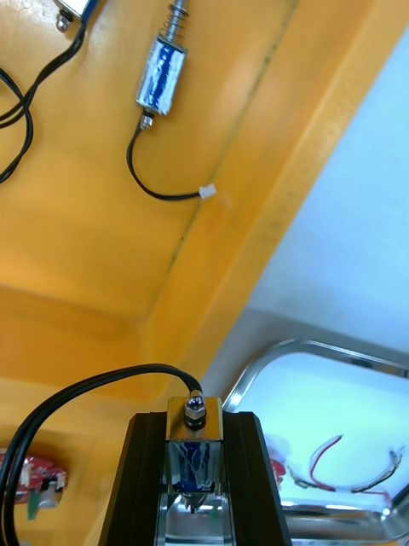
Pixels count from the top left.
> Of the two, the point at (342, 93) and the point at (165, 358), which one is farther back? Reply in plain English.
the point at (165, 358)
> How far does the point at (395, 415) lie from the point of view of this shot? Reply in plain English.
Approximately 33.5 centimetres.
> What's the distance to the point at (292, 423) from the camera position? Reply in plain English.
The point at (292, 423) sits about 31.0 centimetres away.
